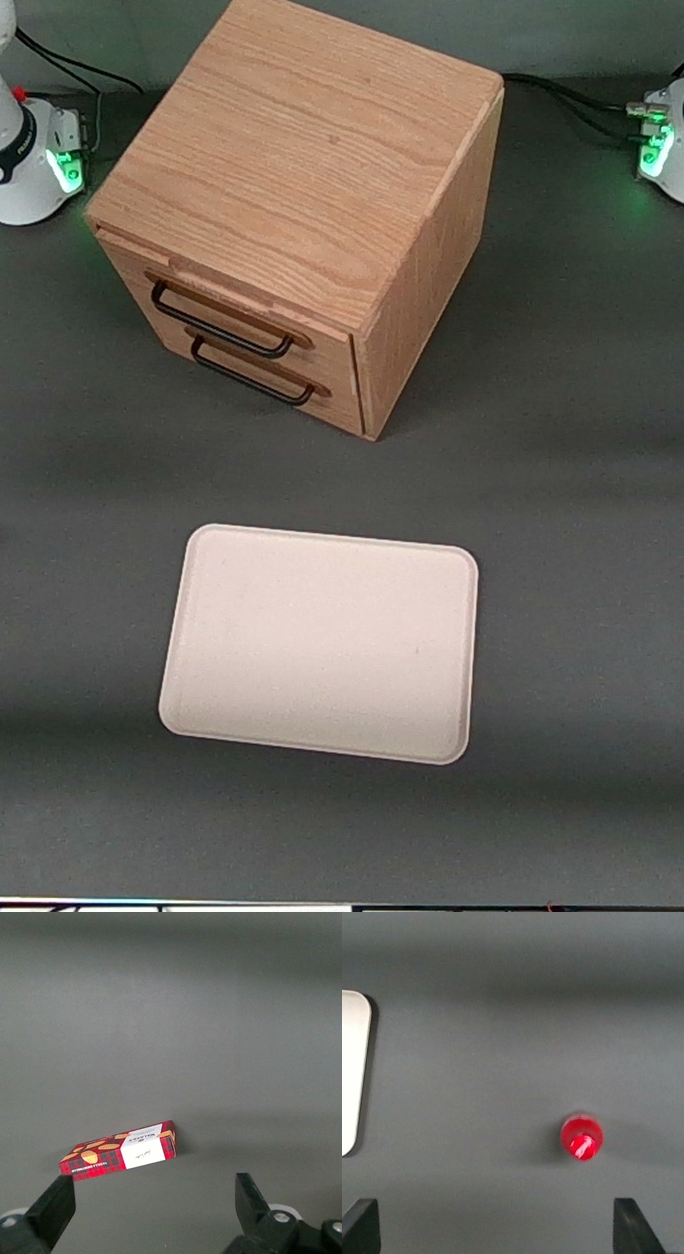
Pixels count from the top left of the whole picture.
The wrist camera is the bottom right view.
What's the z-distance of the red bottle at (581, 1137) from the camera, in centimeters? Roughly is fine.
43

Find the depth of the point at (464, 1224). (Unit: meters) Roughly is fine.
0.63

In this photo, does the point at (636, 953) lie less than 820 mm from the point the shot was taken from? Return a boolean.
True

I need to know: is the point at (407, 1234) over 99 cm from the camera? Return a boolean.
False

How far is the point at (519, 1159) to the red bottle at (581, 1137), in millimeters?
206

